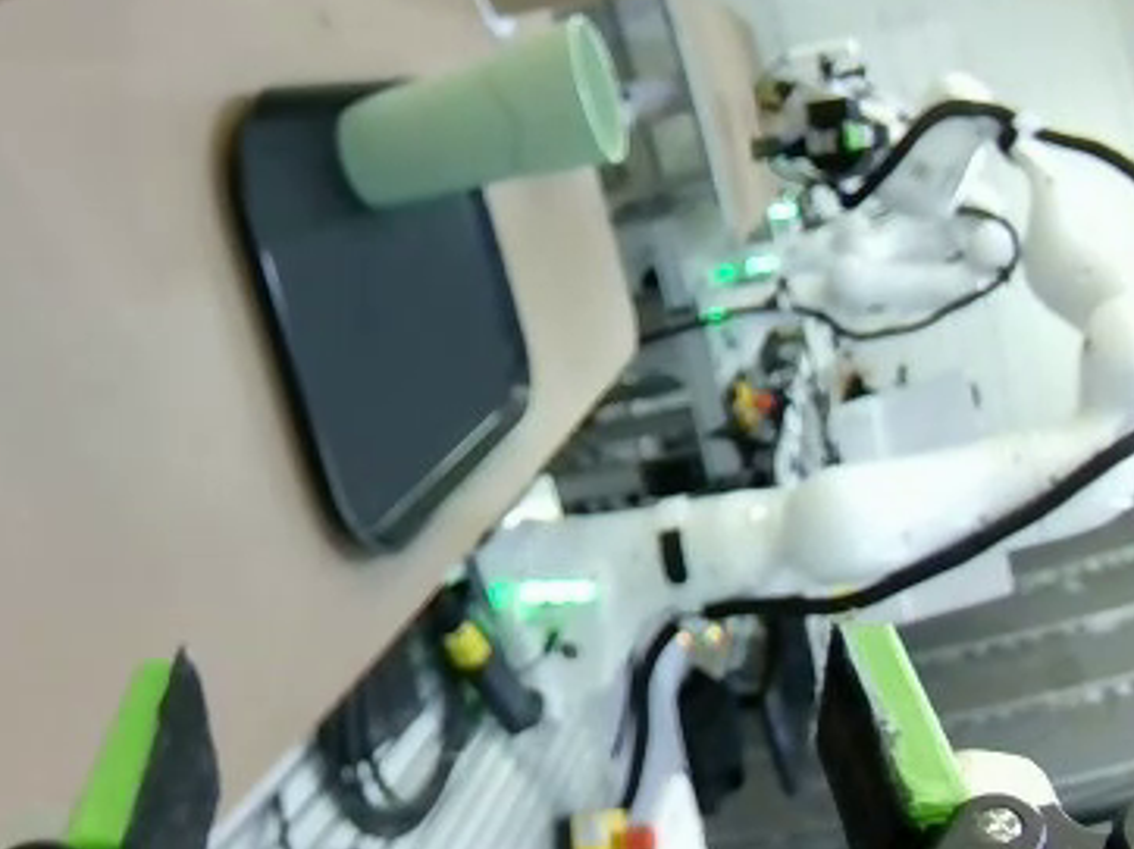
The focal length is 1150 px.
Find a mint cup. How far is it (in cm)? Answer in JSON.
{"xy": [527, 114], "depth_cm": 63.6}
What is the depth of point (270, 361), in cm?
57.4
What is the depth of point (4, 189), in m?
0.426
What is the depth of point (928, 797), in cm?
9.0
